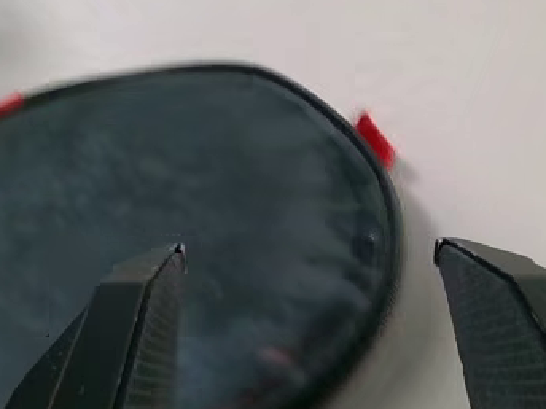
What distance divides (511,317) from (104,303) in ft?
0.165

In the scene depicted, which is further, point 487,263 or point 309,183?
point 309,183

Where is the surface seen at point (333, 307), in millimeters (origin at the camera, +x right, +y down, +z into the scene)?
(18, 31, 188)

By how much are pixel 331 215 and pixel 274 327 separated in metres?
0.046

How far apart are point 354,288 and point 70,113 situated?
0.445 ft

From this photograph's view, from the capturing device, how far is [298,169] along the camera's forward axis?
0.733 ft

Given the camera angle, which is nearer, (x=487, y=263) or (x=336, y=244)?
(x=487, y=263)

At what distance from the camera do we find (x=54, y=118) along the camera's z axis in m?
0.248

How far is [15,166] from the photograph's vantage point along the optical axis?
23.6cm

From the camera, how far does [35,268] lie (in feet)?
0.683

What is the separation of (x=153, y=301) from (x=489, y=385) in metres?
0.047

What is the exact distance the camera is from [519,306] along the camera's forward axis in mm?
76

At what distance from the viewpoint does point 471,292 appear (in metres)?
0.094

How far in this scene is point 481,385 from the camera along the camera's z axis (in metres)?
0.089

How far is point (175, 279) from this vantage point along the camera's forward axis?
0.098 metres

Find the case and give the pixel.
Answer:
(159,244)

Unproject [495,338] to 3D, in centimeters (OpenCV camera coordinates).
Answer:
(2.9, 1.7, 8.3)

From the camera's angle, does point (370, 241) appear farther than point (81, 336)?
Yes
